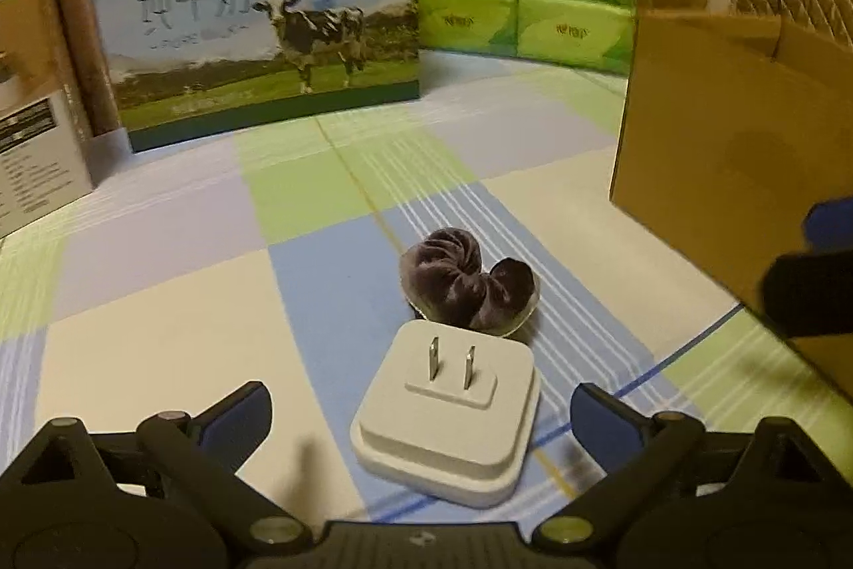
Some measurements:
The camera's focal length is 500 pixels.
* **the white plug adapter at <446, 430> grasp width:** 6 centimetres
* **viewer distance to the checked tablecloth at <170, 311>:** 24 centimetres
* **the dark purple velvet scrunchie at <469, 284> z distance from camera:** 20 centimetres
